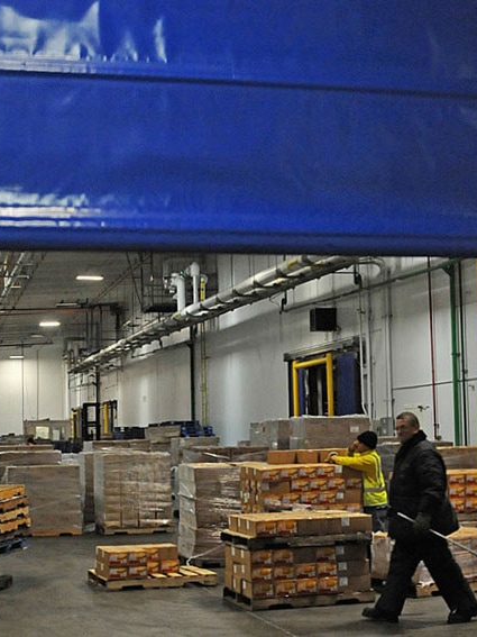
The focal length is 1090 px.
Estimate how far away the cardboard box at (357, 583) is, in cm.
1186.3
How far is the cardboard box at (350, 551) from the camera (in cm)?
1182.8
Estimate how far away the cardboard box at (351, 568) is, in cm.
1185.5
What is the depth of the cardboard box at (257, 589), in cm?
1158.6
